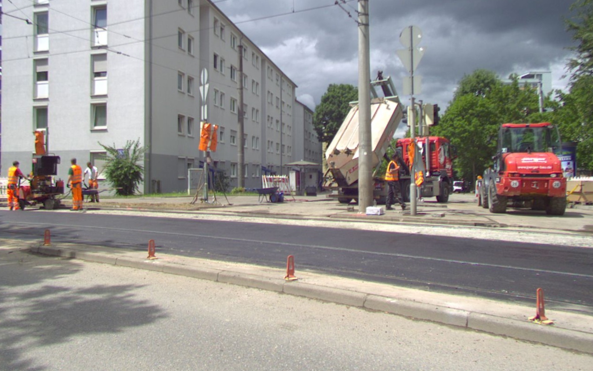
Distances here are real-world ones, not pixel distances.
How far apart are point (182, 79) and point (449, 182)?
17645mm

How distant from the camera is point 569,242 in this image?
929 centimetres

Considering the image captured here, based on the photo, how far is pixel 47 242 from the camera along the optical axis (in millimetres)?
9418

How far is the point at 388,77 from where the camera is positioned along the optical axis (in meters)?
20.0

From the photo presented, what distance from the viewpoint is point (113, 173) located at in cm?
2204

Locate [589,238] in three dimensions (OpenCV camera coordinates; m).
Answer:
(5.69, 0.98, 9.85)

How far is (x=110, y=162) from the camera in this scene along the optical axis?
21860 millimetres

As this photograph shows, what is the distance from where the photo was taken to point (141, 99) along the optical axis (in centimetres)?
2486

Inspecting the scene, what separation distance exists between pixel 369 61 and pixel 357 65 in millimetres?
368

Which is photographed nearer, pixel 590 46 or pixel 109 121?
pixel 109 121

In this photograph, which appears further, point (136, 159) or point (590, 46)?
point (590, 46)

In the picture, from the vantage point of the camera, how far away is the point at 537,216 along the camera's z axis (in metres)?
13.9

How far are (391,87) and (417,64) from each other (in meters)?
7.48

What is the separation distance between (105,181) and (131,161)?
1.60 meters

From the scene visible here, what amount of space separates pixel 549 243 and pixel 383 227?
3.56 m

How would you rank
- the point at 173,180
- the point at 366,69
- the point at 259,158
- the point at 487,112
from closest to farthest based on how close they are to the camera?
1. the point at 366,69
2. the point at 173,180
3. the point at 259,158
4. the point at 487,112

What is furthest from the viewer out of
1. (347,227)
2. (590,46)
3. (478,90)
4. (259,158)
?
(478,90)

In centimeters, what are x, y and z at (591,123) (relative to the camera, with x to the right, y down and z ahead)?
(2297, -478, 3903)

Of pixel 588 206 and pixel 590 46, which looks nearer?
pixel 588 206

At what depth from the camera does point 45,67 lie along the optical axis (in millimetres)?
26176

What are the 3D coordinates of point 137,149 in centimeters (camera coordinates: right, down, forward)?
(-789, -171, 2226)

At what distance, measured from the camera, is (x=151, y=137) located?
25514mm

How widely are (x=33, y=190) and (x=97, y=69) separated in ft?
37.5
